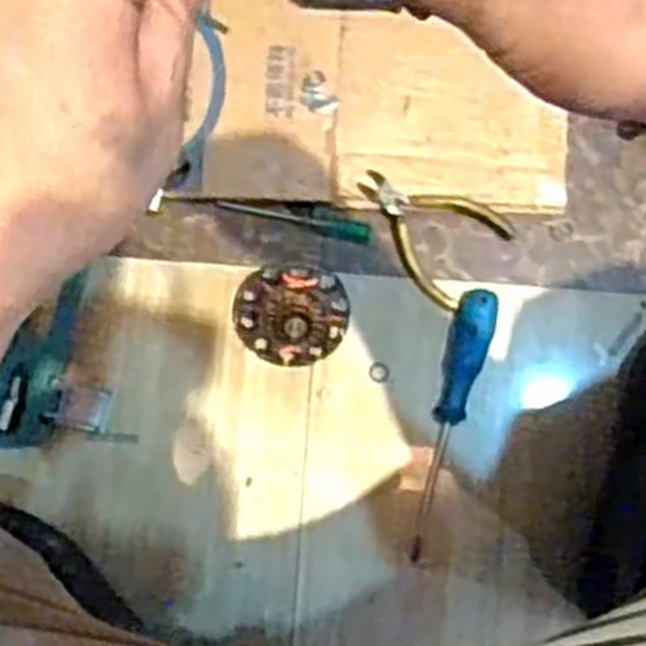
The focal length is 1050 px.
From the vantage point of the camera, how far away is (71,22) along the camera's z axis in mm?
240

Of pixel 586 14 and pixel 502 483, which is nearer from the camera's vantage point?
pixel 586 14

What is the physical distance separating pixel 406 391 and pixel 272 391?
0.100m

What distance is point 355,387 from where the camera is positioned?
781 millimetres

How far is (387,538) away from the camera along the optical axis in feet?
2.496

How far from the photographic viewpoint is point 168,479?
772 mm

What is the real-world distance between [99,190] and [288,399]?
530mm

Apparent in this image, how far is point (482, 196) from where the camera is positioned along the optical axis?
79.3 cm

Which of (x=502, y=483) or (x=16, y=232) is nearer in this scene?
(x=16, y=232)

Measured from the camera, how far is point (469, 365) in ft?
2.503

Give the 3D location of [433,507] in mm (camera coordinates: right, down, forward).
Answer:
(80, 135, 763)

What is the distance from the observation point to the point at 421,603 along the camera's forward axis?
0.746 m

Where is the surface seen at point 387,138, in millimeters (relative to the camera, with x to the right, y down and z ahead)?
(48, -138, 791)

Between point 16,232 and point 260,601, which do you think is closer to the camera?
point 16,232

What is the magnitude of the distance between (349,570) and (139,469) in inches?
6.73

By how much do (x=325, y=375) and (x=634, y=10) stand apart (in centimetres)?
56.5

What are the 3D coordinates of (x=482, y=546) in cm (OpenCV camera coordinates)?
(11.5, 16.2, 75.5)

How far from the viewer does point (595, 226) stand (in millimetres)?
787

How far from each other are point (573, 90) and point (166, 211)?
570mm

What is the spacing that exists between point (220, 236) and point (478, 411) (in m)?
0.232

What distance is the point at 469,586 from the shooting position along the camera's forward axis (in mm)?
748
